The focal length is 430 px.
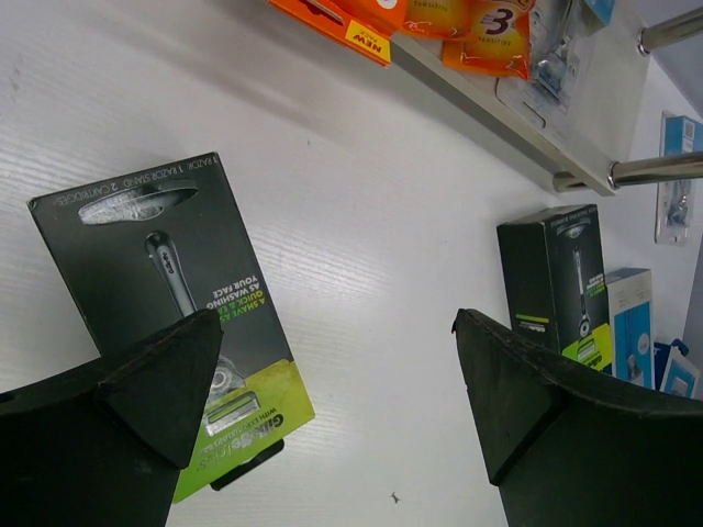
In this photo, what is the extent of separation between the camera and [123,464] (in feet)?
0.288

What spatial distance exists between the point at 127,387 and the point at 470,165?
393 millimetres

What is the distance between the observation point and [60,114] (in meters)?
0.247

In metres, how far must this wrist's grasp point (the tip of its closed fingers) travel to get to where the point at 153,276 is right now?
0.129

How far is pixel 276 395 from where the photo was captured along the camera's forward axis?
26.8 centimetres

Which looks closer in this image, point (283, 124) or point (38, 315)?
point (38, 315)

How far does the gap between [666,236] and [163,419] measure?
0.752 meters

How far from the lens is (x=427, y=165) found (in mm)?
395

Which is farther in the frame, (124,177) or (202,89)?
(202,89)

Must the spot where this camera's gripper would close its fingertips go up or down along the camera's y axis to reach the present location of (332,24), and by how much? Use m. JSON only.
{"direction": "up", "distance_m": 0.141}

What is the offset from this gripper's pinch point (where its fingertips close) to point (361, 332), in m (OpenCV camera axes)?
(0.012, 0.037, 0.215)

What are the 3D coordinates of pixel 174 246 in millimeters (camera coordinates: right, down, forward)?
(-98, -13, 233)

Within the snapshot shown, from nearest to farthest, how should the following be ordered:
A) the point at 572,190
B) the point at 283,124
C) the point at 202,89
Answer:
the point at 202,89 < the point at 283,124 < the point at 572,190

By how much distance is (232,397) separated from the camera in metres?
0.254

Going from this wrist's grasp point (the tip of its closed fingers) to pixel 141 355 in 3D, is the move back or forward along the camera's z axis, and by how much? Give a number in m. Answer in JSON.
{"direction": "back", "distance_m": 0.049}

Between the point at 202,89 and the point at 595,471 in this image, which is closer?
the point at 595,471

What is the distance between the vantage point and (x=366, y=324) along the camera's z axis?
36.7cm

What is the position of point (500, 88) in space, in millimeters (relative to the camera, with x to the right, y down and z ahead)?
(118, -147, 346)

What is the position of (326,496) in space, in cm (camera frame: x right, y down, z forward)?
(-2.3, 18.8, 35.3)

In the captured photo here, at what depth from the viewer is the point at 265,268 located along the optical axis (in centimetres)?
31.7

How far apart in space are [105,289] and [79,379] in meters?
0.149

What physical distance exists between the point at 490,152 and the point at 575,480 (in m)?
0.410

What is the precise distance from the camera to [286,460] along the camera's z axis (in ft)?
1.091

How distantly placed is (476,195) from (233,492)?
338 millimetres

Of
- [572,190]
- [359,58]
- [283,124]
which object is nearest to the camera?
[283,124]

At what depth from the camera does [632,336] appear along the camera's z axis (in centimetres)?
53.5

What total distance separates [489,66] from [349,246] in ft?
0.564
